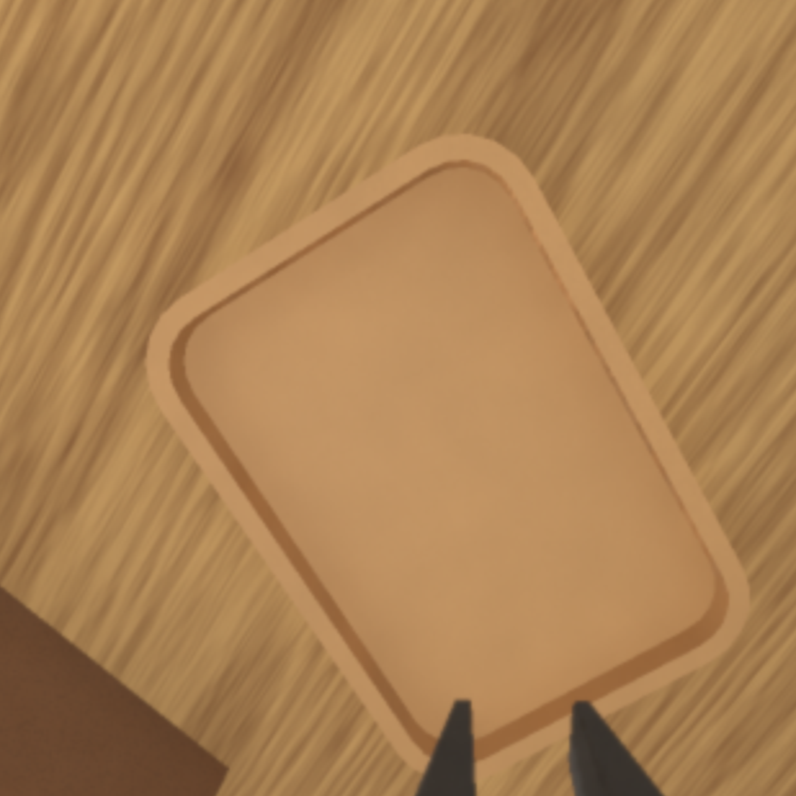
To line the hand up with the tray located at column 452, row 457, how far left or right, and how far up or down? Measure in inches. Return JSON. Count right and up as positive.

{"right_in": -0.4, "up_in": 0.2}

the move, not forward, that aims the claw at the surface at column 364, row 88? Measure in inches. Return JSON. Use signs: + is right and up.

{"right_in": -1.4, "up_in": 4.6}

Up or down in my own frame, to aim at the surface at column 792, row 310? Return JSON.

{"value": "up"}

The surface at column 792, row 310, left or right of the fingertips, and how much? Measure in inches. Return JSON. Positive means right.

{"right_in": 3.9}

If the gripper moves 4 inches in the direction it points, is it still short of the tray located at column 452, row 457, or not? Return JSON.

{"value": true}

